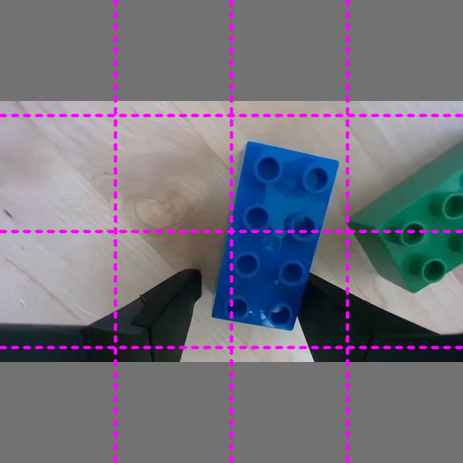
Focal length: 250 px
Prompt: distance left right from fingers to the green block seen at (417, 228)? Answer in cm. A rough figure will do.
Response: 6 centimetres right

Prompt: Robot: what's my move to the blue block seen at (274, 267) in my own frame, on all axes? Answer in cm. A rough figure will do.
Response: 1 centimetre right, 2 centimetres up and 2 centimetres back

